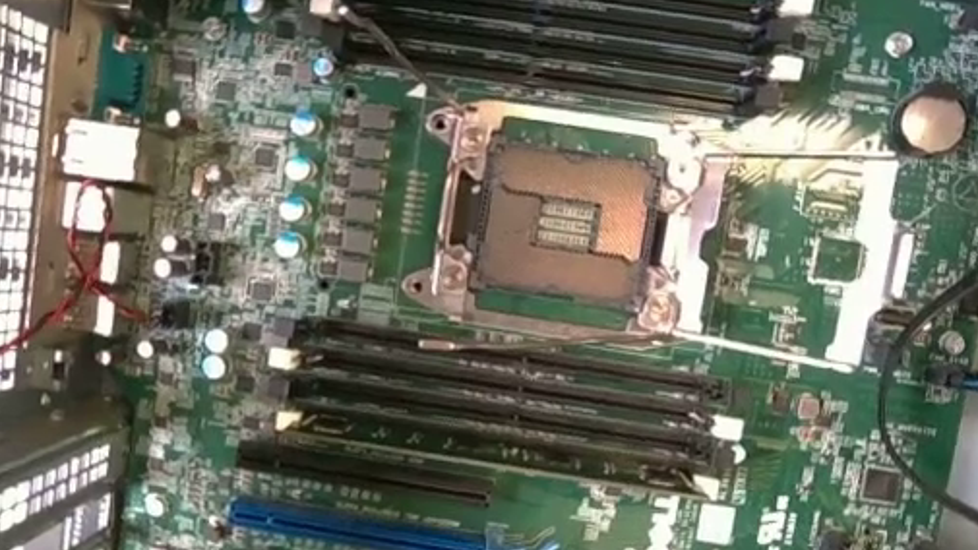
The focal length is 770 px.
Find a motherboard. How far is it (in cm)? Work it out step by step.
Position in the image: (543, 246)
Opposite edges: (112, 330), (874, 414)
Apparent size = sqrt((874 - 112)^2 + (414 - 330)^2) = 767 px
Physical size ≈ 26.3 cm
Depth = focal length * physical size / apparent size = 770 * 26.3 / 767 = 26.4 cm
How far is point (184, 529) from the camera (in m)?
0.277
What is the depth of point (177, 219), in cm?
26.8
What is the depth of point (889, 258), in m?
0.201
